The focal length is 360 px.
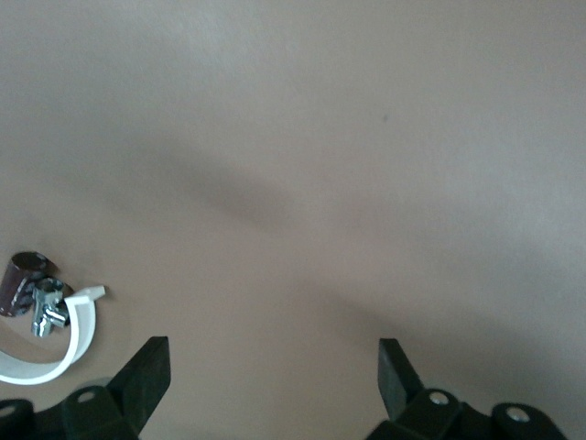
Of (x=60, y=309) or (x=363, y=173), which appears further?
(x=60, y=309)

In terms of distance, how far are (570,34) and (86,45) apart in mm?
374

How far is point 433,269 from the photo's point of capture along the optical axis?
1.002ft

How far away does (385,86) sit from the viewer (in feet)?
0.902

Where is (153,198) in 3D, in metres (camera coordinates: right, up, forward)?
(-0.129, 0.023, 0.321)

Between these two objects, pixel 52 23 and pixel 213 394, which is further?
pixel 213 394

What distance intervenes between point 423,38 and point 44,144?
0.337m

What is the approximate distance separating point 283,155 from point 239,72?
7.4 cm

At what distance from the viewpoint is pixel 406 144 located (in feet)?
0.930

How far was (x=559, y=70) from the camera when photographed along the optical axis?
0.847 ft

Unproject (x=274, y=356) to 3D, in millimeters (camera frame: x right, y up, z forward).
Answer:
(-21, -129, 346)

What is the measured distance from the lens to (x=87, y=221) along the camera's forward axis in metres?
0.335

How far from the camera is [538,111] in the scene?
0.266 meters

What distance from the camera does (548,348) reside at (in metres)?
0.311

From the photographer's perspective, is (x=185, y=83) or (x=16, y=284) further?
(x=16, y=284)

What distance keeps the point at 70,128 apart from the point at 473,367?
16.69 inches

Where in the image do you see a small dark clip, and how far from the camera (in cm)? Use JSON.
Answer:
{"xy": [37, 316], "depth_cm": 34.8}

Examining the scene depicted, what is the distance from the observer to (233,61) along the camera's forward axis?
0.284m
